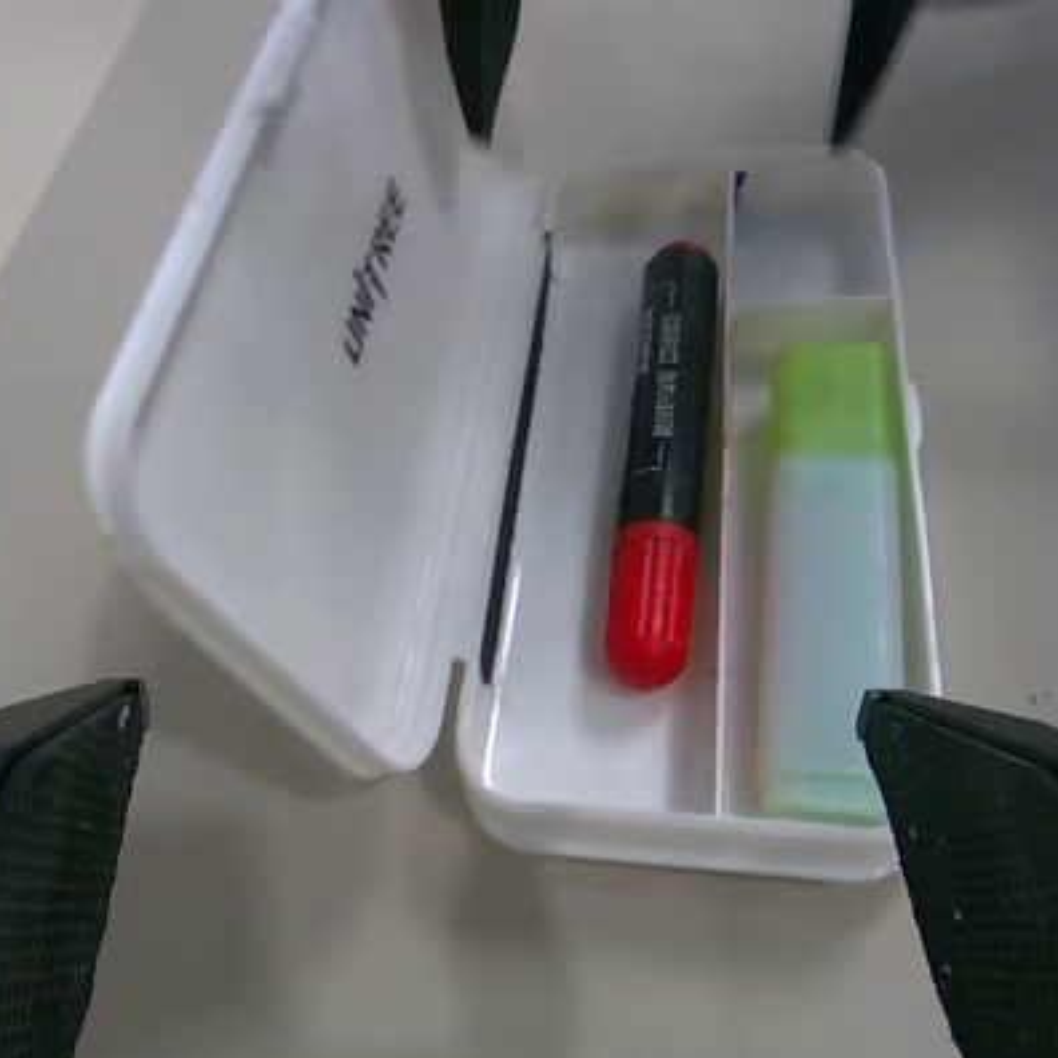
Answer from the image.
the green highlighter at pixel (837, 573) measured width ... 2.4 cm
true distance the red marker at pixel (658, 463) to the green highlighter at pixel (837, 573) ... 4.1 cm
distance from camera to the red marker at pixel (658, 463) ... 21.0 cm
